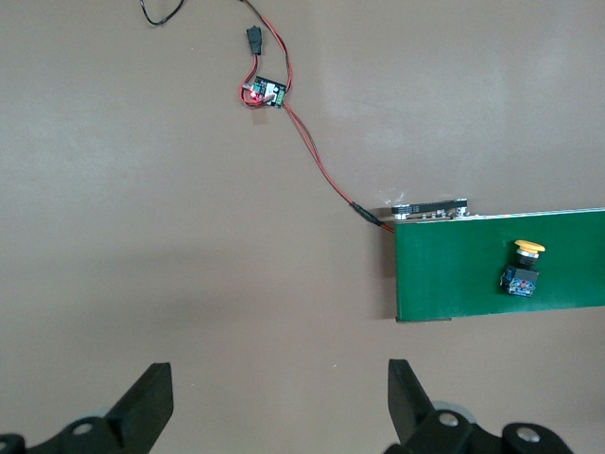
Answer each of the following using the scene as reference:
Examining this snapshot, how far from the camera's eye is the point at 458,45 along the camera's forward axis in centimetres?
56.1

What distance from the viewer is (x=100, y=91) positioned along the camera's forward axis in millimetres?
565

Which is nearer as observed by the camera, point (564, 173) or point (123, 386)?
point (564, 173)

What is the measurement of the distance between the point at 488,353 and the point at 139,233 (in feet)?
2.066

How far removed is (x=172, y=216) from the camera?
59.5 centimetres

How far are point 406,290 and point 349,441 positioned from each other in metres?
0.320

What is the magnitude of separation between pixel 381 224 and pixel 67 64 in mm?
549

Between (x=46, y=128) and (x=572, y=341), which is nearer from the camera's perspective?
(x=46, y=128)

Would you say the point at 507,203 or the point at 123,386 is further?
the point at 123,386

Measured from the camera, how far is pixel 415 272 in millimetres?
544

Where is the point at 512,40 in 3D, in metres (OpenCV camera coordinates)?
(0.320, -0.295, 0.561)

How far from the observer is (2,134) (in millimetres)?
572

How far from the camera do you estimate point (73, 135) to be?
574mm

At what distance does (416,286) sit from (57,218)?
582 mm

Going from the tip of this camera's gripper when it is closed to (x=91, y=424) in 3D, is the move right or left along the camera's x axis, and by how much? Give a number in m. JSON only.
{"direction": "left", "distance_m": 0.051}

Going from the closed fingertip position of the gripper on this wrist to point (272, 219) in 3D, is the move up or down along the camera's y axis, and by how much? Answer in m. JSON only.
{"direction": "up", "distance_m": 0.080}

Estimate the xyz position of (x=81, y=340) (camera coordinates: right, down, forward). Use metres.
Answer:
(-0.384, 0.187, 0.624)

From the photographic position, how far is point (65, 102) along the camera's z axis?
566mm

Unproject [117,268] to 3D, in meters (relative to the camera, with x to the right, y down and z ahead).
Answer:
(-0.313, 0.062, 0.607)

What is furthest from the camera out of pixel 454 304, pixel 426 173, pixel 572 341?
pixel 572 341

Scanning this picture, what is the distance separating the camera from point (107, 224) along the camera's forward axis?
596 mm

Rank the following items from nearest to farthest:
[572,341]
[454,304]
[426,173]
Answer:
[454,304] < [426,173] < [572,341]

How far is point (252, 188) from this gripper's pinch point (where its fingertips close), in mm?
452

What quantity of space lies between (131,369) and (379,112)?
1.972 feet

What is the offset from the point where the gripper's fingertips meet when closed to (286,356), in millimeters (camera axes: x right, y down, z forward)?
(-22, 154, 469)

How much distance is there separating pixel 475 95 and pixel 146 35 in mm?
516

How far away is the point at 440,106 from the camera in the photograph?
574mm
